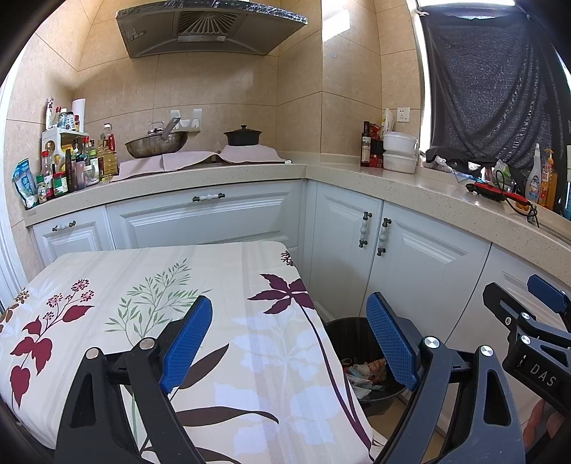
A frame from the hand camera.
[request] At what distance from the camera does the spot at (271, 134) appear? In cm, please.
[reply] 128.9 cm, roughly.
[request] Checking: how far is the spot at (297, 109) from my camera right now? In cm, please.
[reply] 104.2 cm.
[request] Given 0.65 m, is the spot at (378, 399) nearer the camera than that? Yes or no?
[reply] yes
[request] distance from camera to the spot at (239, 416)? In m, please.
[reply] Estimated at 0.165 m.
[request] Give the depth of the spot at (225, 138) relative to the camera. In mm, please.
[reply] It's roughly 1168 mm from the lens.
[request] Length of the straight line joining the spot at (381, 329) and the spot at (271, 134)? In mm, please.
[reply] Close to 1404 mm.
